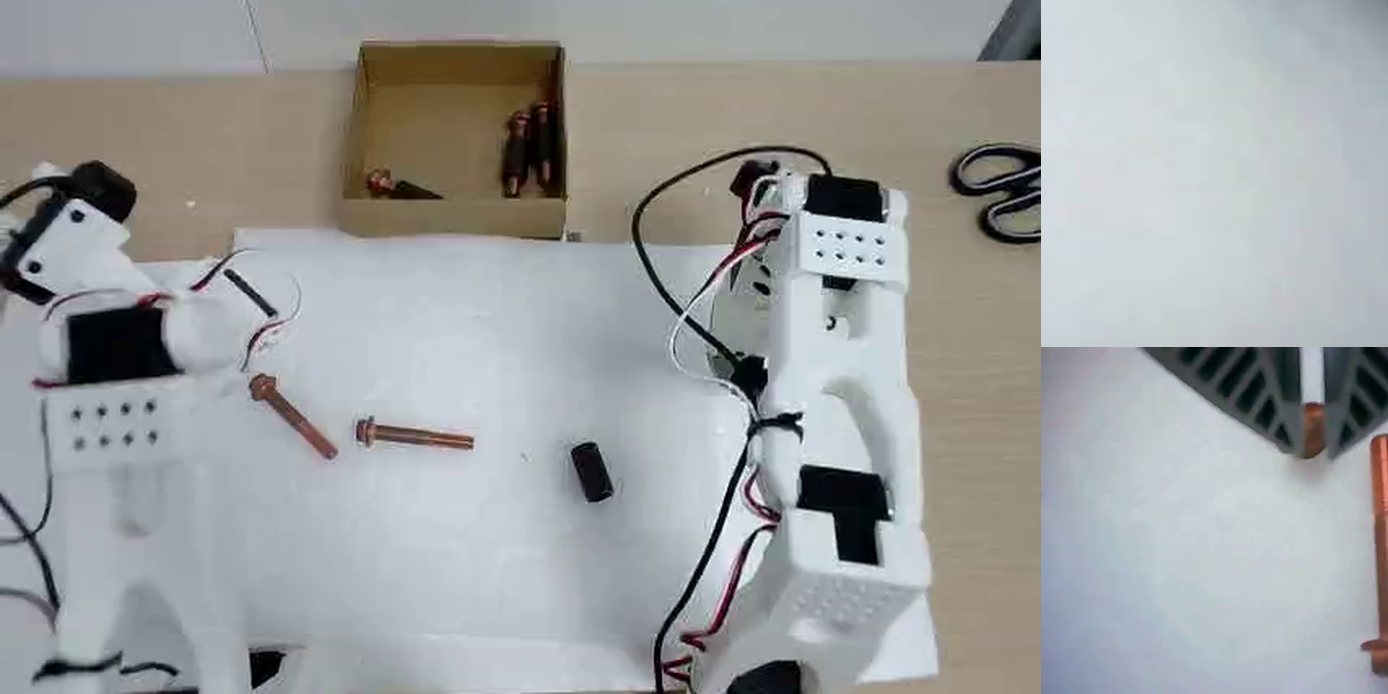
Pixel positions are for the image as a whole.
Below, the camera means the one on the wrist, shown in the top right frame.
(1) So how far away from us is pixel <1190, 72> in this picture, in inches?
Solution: Around 3.4 inches
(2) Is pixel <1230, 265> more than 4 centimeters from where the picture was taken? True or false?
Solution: True
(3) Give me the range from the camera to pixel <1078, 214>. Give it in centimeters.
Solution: Around 7.2 centimeters
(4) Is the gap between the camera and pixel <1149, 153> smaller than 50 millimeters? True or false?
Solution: False
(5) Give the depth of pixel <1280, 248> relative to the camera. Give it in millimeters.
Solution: Around 80 millimeters
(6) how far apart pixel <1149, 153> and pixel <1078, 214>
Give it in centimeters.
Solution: Around 1.2 centimeters
